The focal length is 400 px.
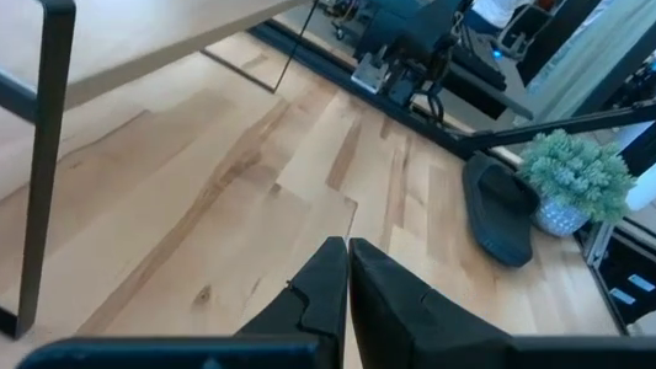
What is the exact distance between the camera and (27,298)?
0.629ft

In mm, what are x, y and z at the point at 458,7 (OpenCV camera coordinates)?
(188, -256, 583)

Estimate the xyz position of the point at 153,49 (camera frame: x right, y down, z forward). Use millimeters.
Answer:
(-85, -65, 189)

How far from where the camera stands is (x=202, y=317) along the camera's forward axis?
0.253 m

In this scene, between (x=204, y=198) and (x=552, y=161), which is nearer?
(x=204, y=198)

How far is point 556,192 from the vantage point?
62.0 centimetres

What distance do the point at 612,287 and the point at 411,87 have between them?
583 millimetres

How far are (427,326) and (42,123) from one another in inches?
6.07

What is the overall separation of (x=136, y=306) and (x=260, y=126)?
29.1 cm

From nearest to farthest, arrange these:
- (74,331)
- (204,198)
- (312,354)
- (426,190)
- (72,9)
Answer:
(312,354)
(72,9)
(74,331)
(204,198)
(426,190)

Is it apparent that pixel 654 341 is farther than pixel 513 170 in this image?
No

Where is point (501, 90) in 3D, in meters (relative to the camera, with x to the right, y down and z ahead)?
(0.446, -0.242, 1.043)

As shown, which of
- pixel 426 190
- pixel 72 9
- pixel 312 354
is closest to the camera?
pixel 312 354

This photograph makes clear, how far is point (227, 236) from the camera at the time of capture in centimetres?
31.9

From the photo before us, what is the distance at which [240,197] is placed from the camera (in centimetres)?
36.4

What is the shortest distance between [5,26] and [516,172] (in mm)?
698

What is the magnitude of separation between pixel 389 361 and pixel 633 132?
795 mm

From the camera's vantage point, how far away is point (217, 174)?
375 millimetres

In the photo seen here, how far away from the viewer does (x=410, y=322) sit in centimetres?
6.2

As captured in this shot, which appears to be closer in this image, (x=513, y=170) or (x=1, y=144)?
(x=1, y=144)

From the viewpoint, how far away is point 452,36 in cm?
60.1

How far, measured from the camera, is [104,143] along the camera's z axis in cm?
33.3
